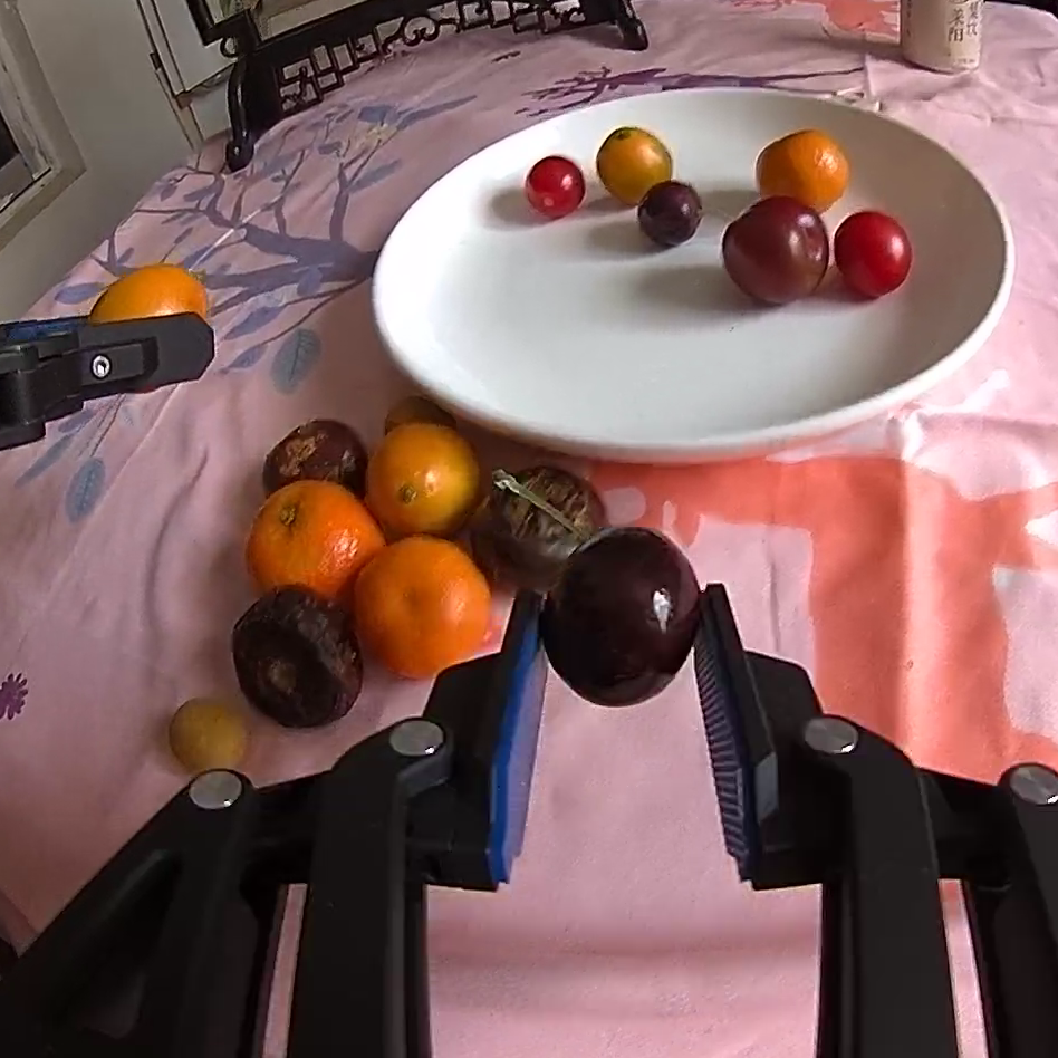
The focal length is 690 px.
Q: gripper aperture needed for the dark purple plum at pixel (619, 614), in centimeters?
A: About 2.4 cm, judging by the image.
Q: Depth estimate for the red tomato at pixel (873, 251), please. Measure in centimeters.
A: Close to 23.0 cm.
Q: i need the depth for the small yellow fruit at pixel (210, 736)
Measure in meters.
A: That's 0.153 m.
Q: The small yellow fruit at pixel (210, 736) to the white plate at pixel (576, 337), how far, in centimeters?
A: About 18.7 cm, straight-line.
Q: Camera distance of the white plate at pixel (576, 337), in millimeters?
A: That's 257 mm.
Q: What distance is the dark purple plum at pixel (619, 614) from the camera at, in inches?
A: 4.1 in or so.
